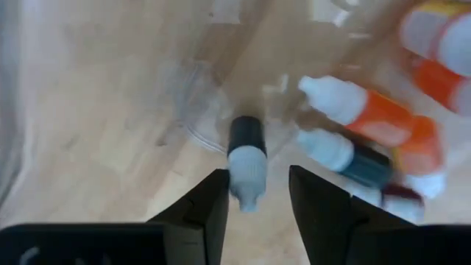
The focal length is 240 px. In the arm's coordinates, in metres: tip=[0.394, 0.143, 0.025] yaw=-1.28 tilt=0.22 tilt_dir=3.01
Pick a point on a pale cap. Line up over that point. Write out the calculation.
Pale cap: pixel (246, 159)
Spot straight below the gripper: (260, 173)
Error right in the picture ≈ -0.006 m
Error up in the picture ≈ 0.010 m
Picture right, in the arm's axes = (cos(yaw), sin(yaw)) = (cos(-1.28), sin(-1.28)) = (0.287, -0.958)
Picture up, in the arm's axes = (-sin(yaw), cos(yaw)) = (0.958, 0.287)
Move = error right · picture right + error up · picture up = -0.006 · (0.287, -0.958) + 0.010 · (0.958, 0.287) = (0.008, 0.009) m
New position = tip + move = (0.394, 0.143) + (0.008, 0.009) = (0.402, 0.152) m
Distance to move = √(0.008² + 0.009²) = 0.012 m
Lined up before moving (within 0.02 m)? 0.012 < 0.02, so yes
